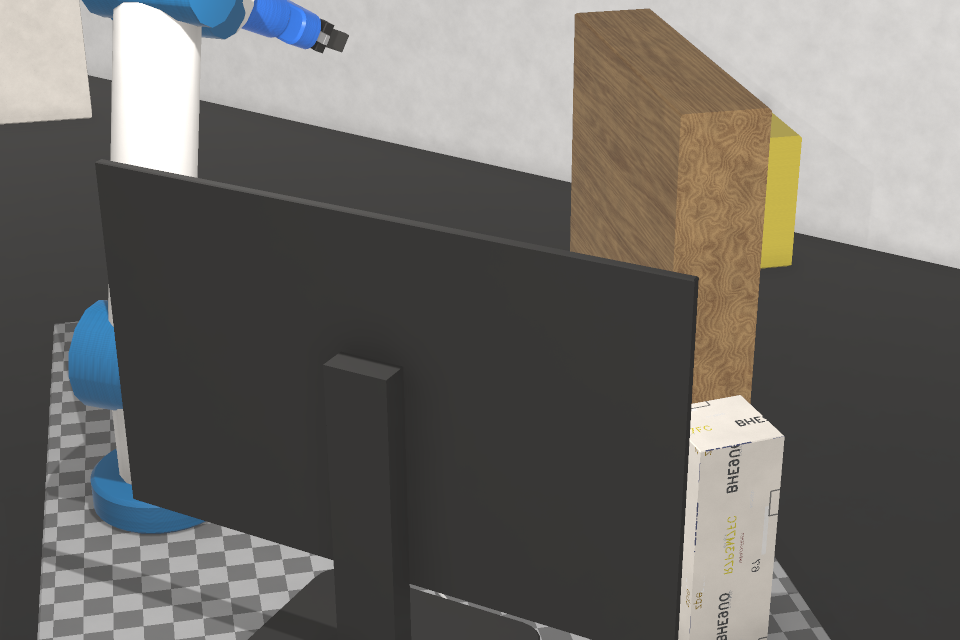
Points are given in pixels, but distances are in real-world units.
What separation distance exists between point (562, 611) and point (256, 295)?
13.29 inches

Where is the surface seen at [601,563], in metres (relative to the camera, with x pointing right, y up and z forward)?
(0.090, -0.180, 1.198)

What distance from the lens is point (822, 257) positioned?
3741mm

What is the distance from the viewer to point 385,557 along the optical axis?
126.3 cm

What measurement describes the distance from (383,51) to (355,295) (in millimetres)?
3250

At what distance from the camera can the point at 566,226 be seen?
3920 millimetres

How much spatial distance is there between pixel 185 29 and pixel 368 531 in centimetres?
47.7

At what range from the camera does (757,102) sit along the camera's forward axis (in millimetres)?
2799

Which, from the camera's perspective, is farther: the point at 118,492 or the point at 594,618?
the point at 118,492

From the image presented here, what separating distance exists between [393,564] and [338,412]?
132 millimetres

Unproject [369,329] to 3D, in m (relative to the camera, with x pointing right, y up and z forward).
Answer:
(-0.083, -0.007, 1.217)

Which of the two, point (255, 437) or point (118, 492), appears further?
point (118, 492)

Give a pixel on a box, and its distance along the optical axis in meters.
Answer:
[729,522], 1.298 meters

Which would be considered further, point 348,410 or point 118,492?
point 118,492

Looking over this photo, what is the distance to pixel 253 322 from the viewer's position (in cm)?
127.0

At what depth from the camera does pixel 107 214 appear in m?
1.299

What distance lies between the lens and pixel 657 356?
110.6cm

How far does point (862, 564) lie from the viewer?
102.96 inches
